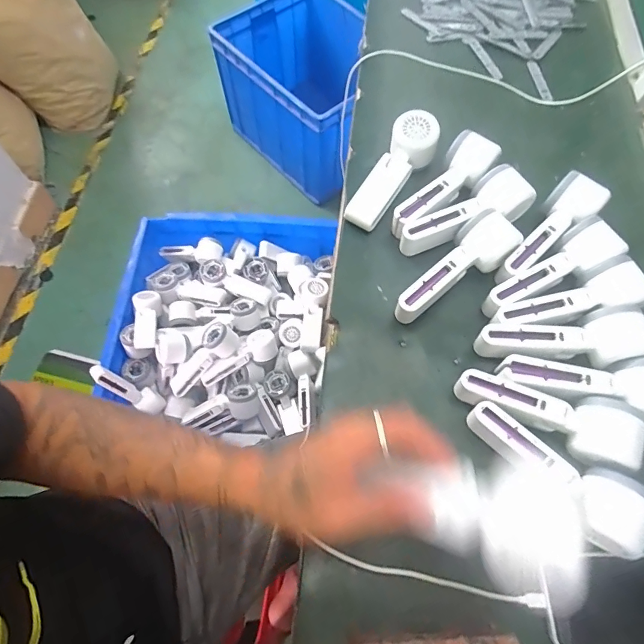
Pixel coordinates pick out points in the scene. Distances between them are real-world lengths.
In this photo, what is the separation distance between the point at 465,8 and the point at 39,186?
1372mm

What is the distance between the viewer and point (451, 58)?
0.665 meters

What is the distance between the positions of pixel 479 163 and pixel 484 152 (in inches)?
0.60

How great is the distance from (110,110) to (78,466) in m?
1.743

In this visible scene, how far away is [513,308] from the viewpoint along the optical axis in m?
0.442

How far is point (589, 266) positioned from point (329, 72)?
1465 mm

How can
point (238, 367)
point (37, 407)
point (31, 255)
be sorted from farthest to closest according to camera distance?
1. point (31, 255)
2. point (238, 367)
3. point (37, 407)

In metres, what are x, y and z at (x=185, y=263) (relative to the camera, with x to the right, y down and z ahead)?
(-0.335, -0.143, 1.026)

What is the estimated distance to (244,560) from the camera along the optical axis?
51.9 cm

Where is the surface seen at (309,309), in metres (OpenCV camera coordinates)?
(-0.027, -0.026, 0.882)

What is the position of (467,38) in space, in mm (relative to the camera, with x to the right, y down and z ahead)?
(233, -457, 674)

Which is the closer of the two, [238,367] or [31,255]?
[238,367]

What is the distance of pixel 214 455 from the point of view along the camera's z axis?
0.347 metres

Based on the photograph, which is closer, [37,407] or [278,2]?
[37,407]

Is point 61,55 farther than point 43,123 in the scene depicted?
No

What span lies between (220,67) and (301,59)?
32.4cm

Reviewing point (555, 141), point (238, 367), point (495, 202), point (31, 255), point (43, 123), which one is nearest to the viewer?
point (495, 202)

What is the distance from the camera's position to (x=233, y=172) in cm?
159.6

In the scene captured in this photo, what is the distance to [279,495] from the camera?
1.018 ft

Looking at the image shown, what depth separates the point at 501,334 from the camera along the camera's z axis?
0.427 meters

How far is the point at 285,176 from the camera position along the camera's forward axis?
1.526 meters

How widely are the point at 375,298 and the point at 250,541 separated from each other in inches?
13.51

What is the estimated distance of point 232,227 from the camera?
3.324 ft
